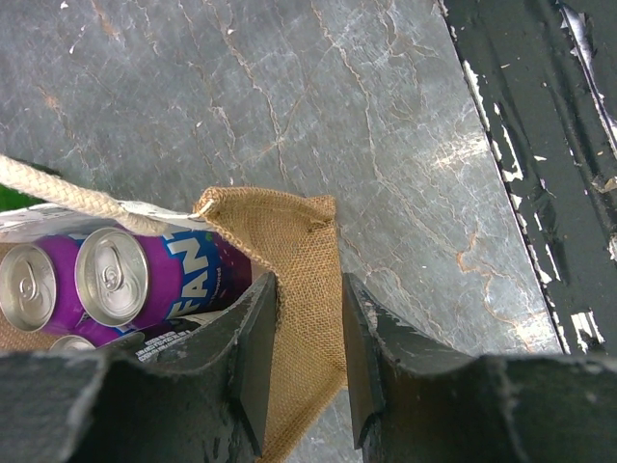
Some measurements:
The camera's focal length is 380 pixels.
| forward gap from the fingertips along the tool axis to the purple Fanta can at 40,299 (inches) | 1.3 |
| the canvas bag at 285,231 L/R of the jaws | left |
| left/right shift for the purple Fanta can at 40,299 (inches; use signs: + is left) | 6.4 |
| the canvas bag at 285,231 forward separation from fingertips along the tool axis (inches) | 2.3 |
